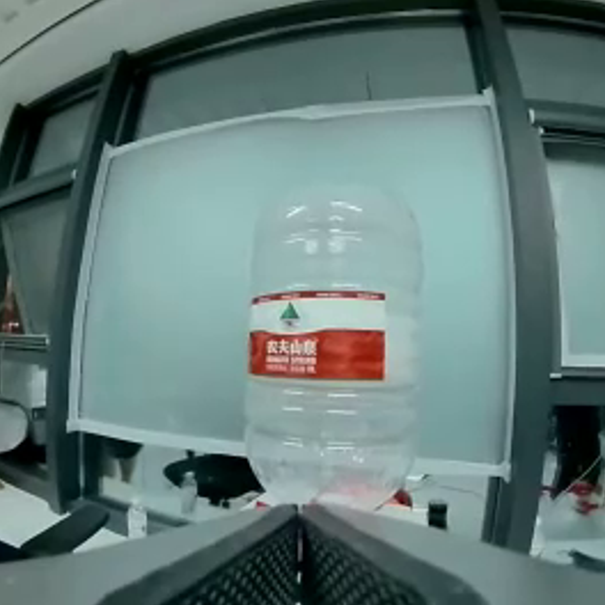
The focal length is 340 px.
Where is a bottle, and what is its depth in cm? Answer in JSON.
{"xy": [335, 264], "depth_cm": 37.6}
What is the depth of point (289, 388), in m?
0.38
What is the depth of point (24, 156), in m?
1.60
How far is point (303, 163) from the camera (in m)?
1.11
